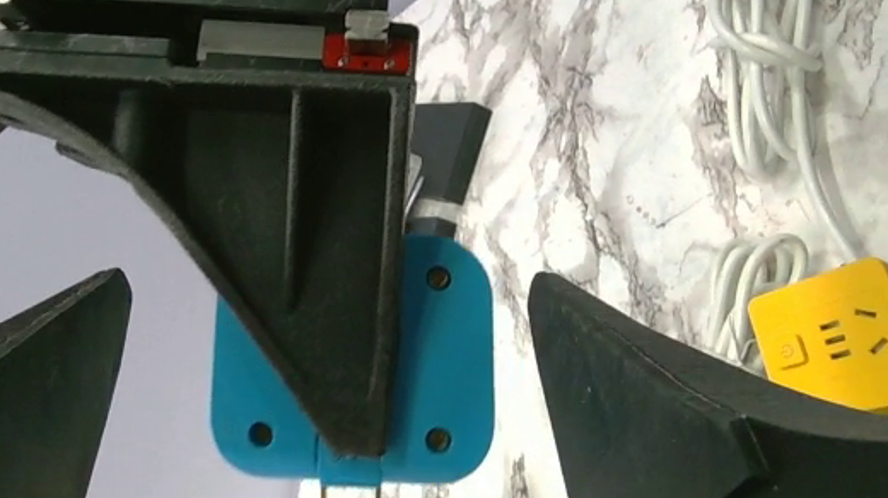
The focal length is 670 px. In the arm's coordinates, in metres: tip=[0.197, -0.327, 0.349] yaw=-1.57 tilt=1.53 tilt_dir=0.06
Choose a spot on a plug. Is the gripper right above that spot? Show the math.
Plug: pixel (825, 331)
Where the gripper would land: (328, 289)
Error right in the image: about 0.011 m
Error up in the image: about 0.048 m, after correcting for the viewing angle (in raw pixels, the point is below the landing spot)
Image right, in the arm's axes = (cos(yaw), sin(yaw)) = (cos(-1.57), sin(-1.57)) = (0.001, -1.000)
Image up, in the arm's axes = (-sin(yaw), cos(yaw)) = (1.000, 0.001)
Move = error right * image right + error up * image up = 0.011 * (0.001, -1.000) + 0.048 * (1.000, 0.001) = (0.048, -0.011) m
Goal = tip + move = (0.197, -0.327) + (0.048, -0.011) = (0.245, -0.338) m
Distance to move = sqrt(0.048^2 + (-0.011)^2) = 0.049 m
Lined up (within 0.02 m)? 0.049 >= 0.02, so no
